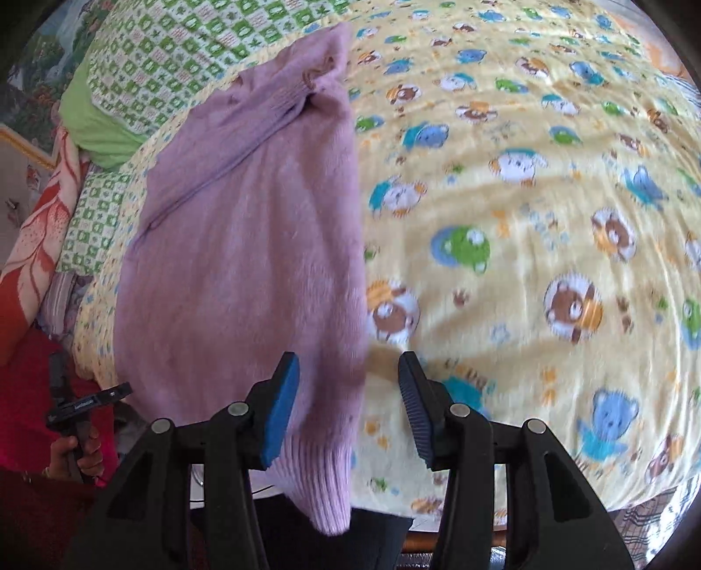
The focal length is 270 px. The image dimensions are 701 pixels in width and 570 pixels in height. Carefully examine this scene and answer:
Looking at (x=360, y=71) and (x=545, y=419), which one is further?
(x=360, y=71)

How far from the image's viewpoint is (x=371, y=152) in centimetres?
17.8

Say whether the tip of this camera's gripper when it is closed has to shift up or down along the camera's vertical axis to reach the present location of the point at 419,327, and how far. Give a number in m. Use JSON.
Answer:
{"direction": "up", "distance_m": 0.019}

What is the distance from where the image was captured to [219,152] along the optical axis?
31.0 centimetres

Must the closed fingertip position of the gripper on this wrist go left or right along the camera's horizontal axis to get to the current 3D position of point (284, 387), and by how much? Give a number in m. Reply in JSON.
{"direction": "left", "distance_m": 0.025}

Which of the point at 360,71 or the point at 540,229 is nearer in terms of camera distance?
the point at 540,229

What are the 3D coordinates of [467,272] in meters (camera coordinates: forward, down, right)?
(0.117, -0.008, 0.056)

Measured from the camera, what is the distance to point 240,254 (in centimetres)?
20.8

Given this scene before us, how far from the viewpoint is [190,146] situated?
1.291ft

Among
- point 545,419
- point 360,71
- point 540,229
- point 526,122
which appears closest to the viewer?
point 545,419

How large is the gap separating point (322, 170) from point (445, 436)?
181 mm

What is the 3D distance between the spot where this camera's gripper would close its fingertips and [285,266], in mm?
77

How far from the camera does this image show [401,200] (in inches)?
5.87

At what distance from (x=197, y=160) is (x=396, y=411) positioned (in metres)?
0.46

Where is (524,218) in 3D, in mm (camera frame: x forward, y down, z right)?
(109, -35, 87)

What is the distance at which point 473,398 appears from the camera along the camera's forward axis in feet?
0.33

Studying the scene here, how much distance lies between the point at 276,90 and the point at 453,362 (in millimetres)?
381

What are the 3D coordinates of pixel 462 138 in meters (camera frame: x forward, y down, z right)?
(0.144, -0.097, 0.074)

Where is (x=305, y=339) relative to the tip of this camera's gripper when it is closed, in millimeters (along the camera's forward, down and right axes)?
(15, -9, -24)

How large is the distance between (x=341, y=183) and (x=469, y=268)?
104 millimetres

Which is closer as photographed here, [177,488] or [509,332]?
[177,488]

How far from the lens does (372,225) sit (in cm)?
15.3

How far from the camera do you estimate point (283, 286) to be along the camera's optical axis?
0.543 ft

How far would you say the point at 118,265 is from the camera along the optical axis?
48.8 cm

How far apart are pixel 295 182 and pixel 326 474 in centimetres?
19.7

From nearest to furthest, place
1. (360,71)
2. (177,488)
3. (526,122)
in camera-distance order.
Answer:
(177,488) < (526,122) < (360,71)

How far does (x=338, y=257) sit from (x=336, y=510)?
0.14m
